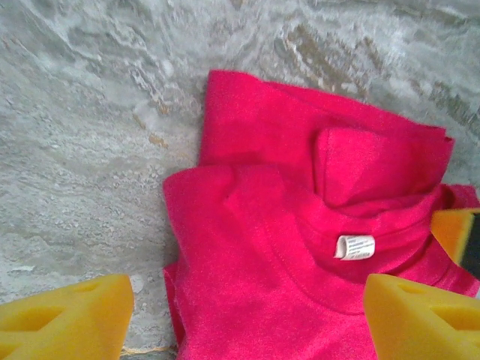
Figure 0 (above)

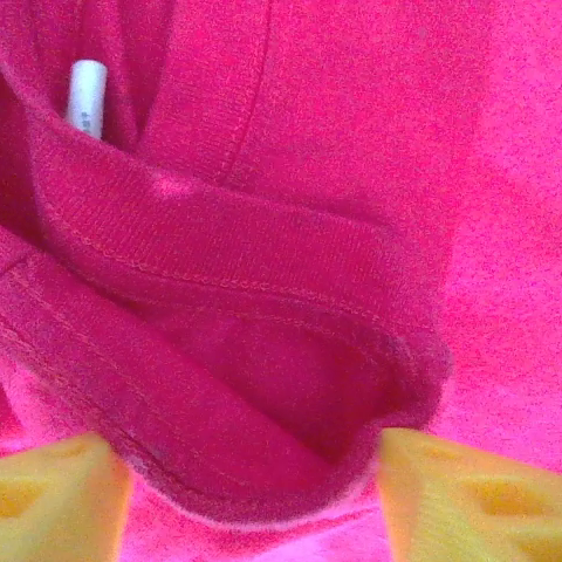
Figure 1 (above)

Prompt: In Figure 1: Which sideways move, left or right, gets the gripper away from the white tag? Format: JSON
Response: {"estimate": "right"}

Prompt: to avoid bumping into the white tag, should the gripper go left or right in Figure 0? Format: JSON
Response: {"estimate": "left"}

